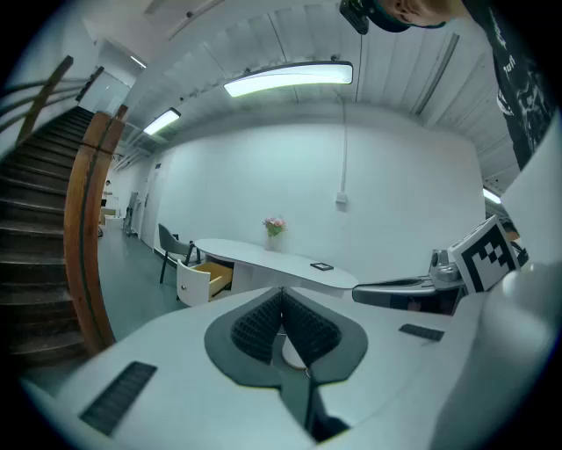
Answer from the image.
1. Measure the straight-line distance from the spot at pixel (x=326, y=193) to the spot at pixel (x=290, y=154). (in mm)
approx 592 mm
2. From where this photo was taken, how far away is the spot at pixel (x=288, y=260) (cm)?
Estimated at 101.7 cm.
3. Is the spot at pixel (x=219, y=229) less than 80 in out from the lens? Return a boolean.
true
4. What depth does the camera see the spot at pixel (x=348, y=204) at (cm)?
I'd say 115.0 cm.
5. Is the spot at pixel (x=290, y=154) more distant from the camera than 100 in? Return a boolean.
false
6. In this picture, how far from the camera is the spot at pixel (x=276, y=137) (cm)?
I'd estimate 142.2 cm.
